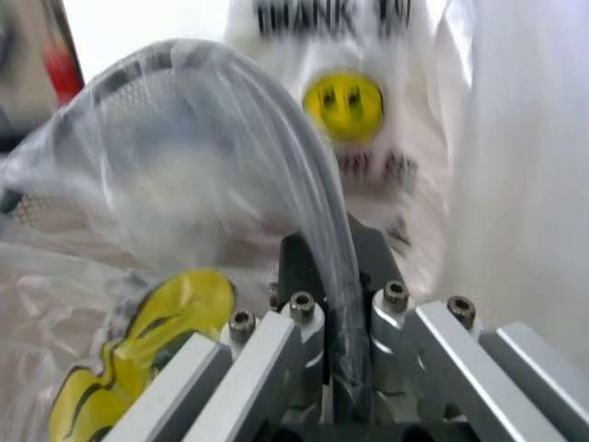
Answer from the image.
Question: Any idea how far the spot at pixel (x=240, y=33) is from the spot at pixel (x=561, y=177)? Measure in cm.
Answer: 40.6

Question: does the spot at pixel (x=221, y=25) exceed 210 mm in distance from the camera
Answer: yes

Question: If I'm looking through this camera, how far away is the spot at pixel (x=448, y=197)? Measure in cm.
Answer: 31.9

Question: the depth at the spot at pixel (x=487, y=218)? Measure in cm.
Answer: 37.8

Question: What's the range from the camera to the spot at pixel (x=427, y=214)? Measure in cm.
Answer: 35.2

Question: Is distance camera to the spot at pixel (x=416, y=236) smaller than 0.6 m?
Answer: yes

